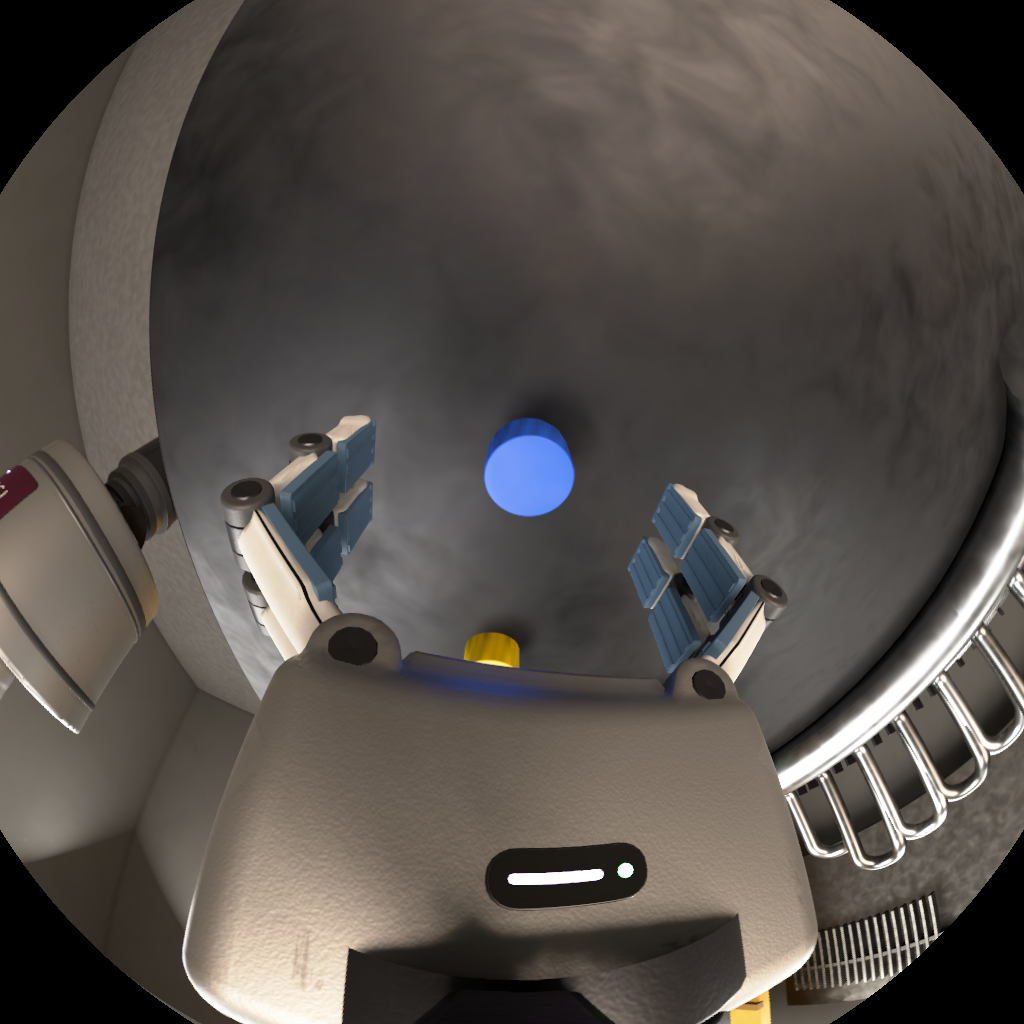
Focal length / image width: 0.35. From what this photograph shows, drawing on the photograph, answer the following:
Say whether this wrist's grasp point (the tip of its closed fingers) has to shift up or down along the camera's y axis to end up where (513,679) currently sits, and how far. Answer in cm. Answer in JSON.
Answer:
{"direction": "down", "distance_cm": 3.2}

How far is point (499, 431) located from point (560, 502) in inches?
1.94

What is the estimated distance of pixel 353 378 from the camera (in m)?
0.17

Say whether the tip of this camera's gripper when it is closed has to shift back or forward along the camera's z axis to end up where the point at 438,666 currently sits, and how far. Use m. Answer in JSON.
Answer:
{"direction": "back", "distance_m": 0.096}

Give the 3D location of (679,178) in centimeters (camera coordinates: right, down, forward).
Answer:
(8.4, -16.8, 11.4)

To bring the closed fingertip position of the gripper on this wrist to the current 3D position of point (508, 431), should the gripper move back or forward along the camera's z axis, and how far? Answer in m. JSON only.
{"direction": "forward", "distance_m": 0.026}

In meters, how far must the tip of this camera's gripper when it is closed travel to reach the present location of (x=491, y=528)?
0.08

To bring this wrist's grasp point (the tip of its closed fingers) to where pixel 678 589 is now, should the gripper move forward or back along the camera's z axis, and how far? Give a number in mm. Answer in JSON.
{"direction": "back", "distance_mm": 20}

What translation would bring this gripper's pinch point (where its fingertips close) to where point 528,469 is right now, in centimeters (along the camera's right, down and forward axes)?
(0.6, -1.5, 2.4)

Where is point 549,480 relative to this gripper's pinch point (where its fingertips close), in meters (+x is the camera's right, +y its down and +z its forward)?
(0.017, -0.010, 0.027)

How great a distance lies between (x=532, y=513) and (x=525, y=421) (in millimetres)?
47

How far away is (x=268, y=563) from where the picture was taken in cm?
6.2

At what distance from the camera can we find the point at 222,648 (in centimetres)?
169.9

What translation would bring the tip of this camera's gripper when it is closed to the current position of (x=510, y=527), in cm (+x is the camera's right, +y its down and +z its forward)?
(-0.3, 1.4, 7.5)

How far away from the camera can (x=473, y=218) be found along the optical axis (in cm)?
13.3

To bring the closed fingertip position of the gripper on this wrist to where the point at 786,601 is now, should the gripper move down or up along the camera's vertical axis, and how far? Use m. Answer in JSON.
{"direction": "down", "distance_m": 0.031}

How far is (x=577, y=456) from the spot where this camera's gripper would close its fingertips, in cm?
6.6

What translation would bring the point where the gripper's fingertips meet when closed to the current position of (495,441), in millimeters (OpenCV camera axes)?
(-10, -30, 28)

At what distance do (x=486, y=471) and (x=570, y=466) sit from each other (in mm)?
40

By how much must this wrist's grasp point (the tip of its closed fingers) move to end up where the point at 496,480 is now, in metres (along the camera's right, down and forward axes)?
(-0.009, -0.010, 0.027)
